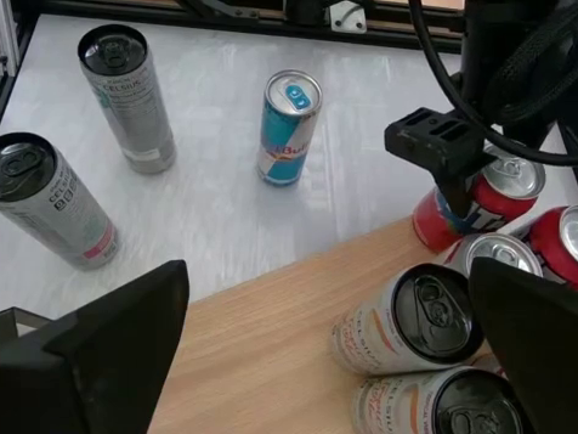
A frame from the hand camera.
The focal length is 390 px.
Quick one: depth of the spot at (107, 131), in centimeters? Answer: About 46 centimeters
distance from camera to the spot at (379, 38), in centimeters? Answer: About 57 centimeters
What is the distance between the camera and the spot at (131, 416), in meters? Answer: About 0.08 meters
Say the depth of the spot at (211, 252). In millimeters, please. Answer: About 419 millimeters
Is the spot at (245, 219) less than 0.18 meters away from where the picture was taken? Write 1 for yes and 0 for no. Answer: 0
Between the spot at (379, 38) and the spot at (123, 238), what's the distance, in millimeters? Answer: About 448 millimeters
